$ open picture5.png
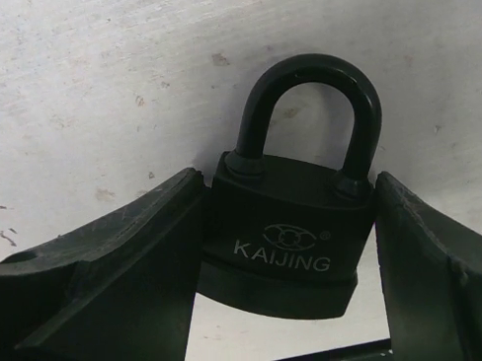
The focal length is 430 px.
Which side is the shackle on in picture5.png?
right
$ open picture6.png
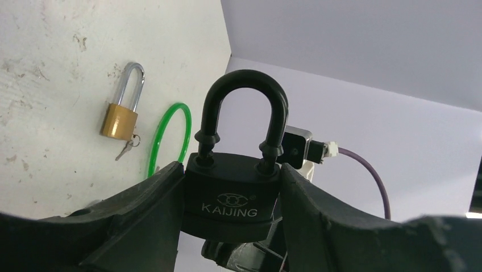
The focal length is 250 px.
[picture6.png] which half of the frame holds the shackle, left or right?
left
